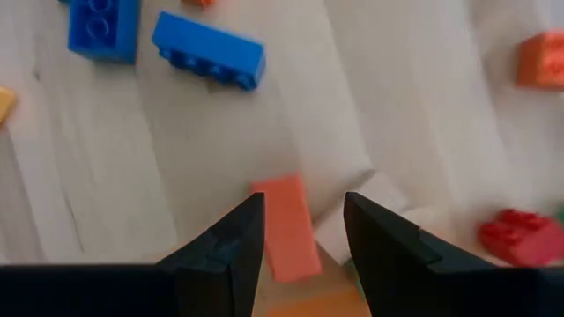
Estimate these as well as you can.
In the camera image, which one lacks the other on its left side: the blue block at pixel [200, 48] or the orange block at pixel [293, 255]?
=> the blue block
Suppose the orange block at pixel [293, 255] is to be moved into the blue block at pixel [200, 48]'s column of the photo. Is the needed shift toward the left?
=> yes
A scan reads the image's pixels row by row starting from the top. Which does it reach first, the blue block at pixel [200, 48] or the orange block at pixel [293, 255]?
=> the blue block
